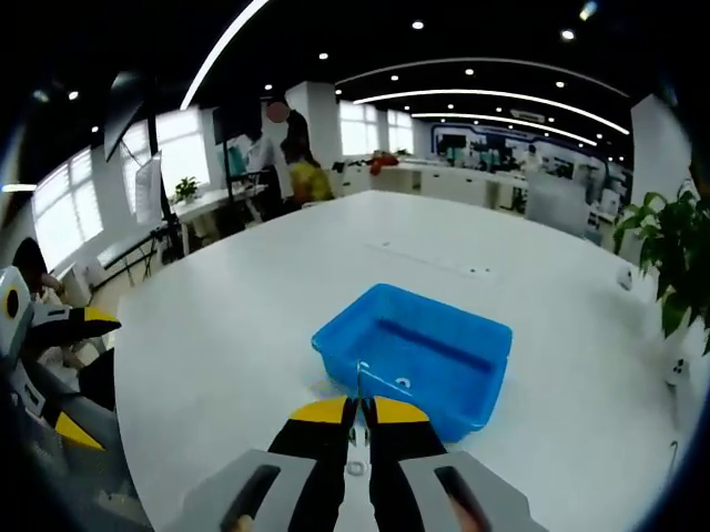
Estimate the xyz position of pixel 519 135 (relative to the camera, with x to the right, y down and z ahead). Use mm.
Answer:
(3738, -3425, 3651)

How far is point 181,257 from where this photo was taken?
0.708 m

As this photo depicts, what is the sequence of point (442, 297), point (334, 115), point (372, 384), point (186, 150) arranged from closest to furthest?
point (372, 384)
point (442, 297)
point (186, 150)
point (334, 115)

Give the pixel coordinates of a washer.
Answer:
(403,382)

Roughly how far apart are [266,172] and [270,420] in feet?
8.293

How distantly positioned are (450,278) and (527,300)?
0.143 metres

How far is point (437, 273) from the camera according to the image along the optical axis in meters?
0.401

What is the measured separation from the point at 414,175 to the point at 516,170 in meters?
2.429

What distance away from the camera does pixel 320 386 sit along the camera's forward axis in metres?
0.222

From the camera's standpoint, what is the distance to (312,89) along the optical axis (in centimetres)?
292.4

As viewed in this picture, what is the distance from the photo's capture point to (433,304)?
0.244 metres

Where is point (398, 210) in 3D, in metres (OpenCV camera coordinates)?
(0.139, -0.252, 0.770)

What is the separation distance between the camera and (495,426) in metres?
0.162

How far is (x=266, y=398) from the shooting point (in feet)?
0.682

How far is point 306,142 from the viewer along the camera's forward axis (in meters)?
1.756

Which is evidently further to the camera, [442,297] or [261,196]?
[261,196]

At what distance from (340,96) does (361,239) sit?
18.264ft

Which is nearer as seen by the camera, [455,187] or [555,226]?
[555,226]

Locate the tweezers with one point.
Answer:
(357,382)

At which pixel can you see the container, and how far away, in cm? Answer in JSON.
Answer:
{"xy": [416, 349], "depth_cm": 25.3}
